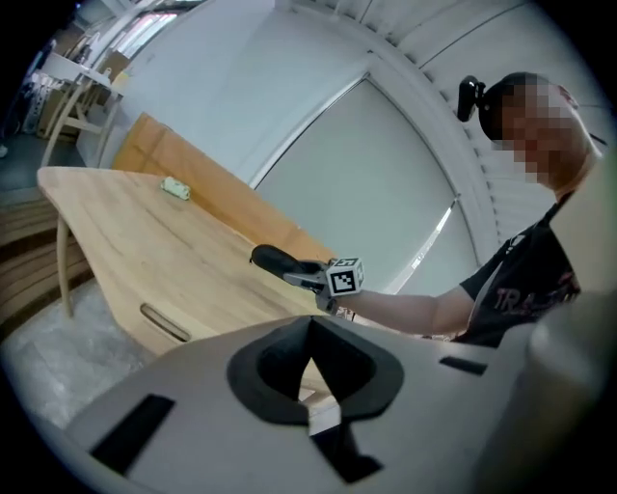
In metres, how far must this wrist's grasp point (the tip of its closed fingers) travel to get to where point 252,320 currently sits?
0.357

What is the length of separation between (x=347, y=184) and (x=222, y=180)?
2.981 feet

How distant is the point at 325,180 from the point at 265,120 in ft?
1.982

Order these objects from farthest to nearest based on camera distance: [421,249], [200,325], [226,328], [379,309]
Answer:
[421,249], [379,309], [226,328], [200,325]

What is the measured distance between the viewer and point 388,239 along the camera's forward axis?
1291 millimetres

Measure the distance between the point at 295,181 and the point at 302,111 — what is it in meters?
0.501

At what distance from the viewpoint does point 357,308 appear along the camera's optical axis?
0.357 meters

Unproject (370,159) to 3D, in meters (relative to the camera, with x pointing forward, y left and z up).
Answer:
(1.079, -0.523, 0.736)

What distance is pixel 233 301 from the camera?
386 millimetres

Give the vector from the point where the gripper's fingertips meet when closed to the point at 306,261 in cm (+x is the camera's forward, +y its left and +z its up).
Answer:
(31.4, 1.8, 0.5)

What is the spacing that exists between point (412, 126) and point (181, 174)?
205.5cm

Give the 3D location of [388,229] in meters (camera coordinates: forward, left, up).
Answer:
(1.262, -0.740, 0.156)

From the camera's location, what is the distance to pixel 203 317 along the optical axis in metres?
0.271

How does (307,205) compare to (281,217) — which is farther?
(307,205)

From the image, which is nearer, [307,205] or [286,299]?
[286,299]

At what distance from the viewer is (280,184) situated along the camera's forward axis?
3.331 feet

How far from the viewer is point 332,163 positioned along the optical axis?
1041mm

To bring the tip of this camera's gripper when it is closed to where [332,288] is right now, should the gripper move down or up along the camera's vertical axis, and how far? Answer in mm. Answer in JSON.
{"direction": "down", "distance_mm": 45}

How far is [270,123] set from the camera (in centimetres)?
75.2

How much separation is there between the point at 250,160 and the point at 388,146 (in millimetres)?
1182

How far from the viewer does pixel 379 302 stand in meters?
0.342

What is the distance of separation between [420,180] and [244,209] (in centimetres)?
165.5

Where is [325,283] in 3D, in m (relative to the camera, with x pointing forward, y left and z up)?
(0.336, -0.038, -0.089)

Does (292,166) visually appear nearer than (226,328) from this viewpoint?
No

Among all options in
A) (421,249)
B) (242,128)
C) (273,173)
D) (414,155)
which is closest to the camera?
(242,128)

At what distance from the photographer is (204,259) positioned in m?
0.435

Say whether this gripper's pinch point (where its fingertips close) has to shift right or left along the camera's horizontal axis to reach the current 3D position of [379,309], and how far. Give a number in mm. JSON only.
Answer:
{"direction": "right", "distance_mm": 174}
